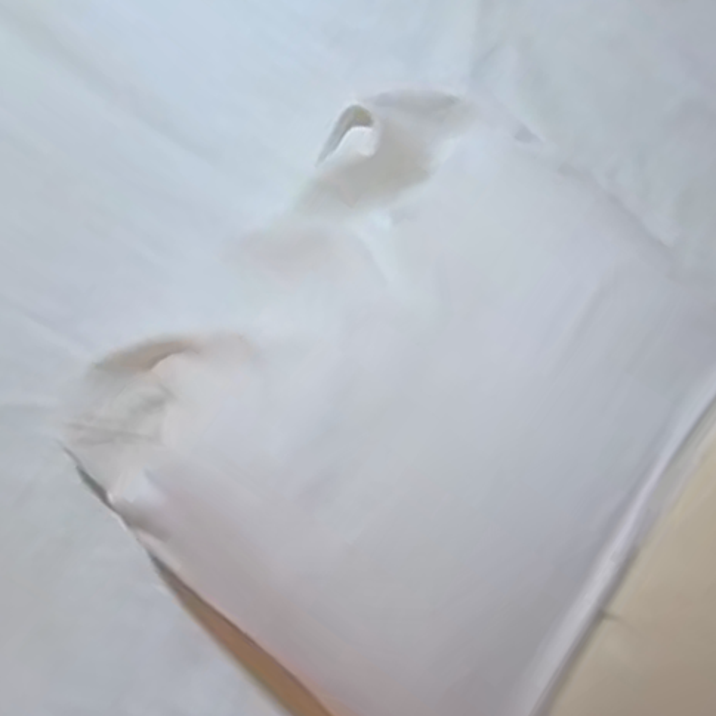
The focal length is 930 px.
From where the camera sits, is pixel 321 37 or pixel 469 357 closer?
pixel 469 357

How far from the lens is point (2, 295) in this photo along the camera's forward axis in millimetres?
792

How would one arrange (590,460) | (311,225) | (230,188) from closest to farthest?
(590,460)
(311,225)
(230,188)

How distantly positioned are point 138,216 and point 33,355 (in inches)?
5.51

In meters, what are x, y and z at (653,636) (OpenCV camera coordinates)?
(0.153, 0.142, 0.482)

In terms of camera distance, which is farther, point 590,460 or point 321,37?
point 321,37

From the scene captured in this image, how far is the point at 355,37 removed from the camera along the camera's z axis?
825 millimetres

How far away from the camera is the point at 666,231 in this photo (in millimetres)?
739

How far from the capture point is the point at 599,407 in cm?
54.5

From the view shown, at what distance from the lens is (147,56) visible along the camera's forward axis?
0.824 meters

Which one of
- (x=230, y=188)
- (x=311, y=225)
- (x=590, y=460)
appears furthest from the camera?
(x=230, y=188)

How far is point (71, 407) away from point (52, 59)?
31.2 centimetres

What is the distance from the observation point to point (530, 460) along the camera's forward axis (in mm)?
549

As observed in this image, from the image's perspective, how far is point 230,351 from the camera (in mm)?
658

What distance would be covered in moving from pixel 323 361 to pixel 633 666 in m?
0.245

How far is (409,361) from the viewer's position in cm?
56.5

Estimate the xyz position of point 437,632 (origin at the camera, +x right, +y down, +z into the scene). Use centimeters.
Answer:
(4.5, 15.0, 52.9)

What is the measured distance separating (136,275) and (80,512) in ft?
0.627

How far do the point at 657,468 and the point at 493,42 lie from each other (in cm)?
43.4

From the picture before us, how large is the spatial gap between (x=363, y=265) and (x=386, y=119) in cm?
17.8

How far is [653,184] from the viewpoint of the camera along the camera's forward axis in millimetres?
750

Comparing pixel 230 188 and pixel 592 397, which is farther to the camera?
pixel 230 188

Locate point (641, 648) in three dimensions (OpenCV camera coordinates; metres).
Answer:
(0.147, 0.148, 0.484)
